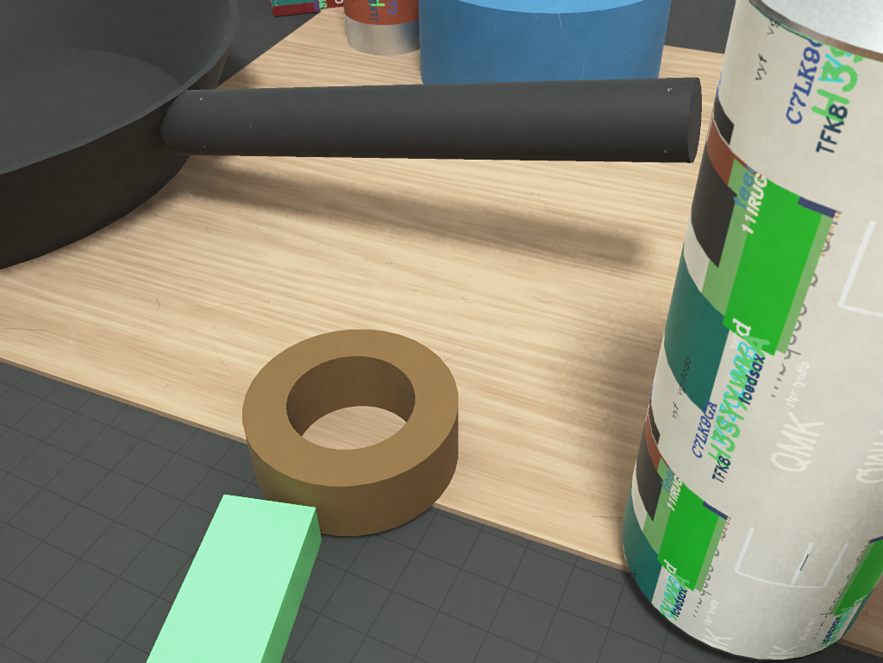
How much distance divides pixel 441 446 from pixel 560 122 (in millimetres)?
92

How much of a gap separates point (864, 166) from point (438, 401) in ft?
0.406

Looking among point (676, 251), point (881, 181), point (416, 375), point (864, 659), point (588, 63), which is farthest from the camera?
point (588, 63)

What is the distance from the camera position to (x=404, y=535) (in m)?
0.203

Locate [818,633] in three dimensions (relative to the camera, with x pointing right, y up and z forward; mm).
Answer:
(75, -60, 165)

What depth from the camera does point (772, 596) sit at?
0.156 m

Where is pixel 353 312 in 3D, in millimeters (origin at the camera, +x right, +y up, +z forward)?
(-28, 6, 263)

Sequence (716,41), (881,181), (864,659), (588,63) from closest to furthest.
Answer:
(881,181) < (864,659) < (588,63) < (716,41)

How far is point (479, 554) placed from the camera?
0.198 meters

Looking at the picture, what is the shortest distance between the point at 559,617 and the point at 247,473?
87 millimetres

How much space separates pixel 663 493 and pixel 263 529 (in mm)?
89

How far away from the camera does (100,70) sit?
0.390 m

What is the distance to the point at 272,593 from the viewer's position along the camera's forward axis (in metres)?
0.177

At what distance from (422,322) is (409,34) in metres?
0.202

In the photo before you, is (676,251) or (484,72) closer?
(676,251)

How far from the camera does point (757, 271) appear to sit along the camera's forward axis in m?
0.119

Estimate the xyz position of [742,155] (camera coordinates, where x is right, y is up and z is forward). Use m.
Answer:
(0.041, 0.024, 0.115)

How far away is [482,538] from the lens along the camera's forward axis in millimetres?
202

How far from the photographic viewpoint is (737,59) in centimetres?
11.3

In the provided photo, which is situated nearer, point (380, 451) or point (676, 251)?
point (380, 451)

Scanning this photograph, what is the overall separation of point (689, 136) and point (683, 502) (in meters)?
0.100

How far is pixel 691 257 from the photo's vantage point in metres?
0.135

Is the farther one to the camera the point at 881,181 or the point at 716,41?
the point at 716,41
